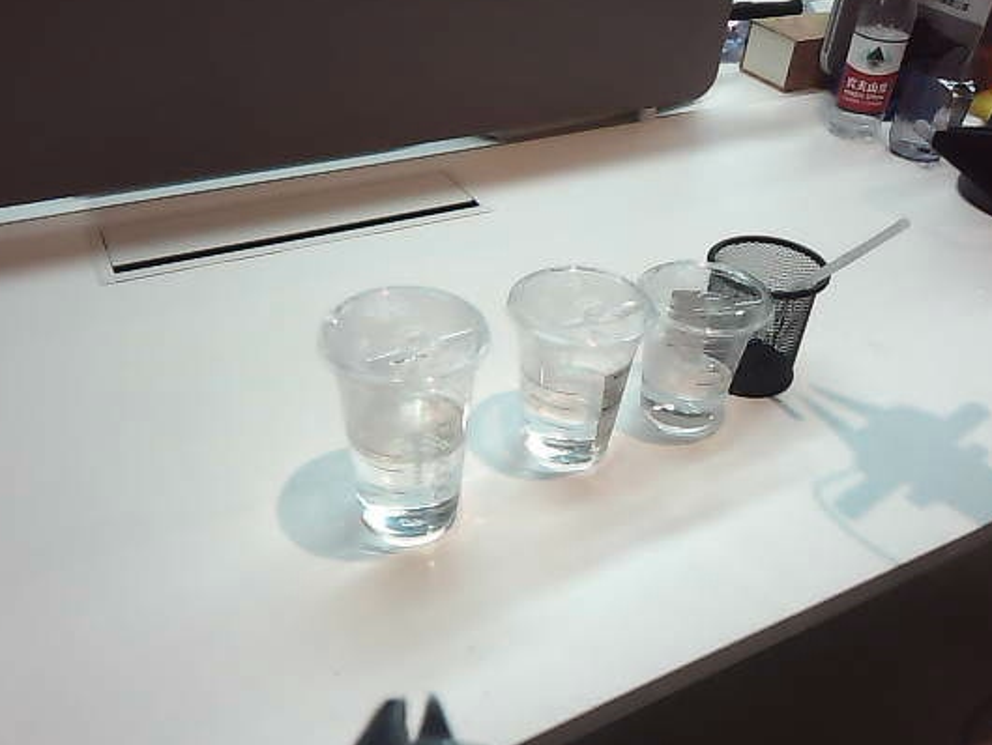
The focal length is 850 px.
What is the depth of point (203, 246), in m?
0.836
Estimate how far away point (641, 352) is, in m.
0.691
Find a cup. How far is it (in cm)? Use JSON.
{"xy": [401, 345], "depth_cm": 46.9}
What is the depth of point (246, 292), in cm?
77.2
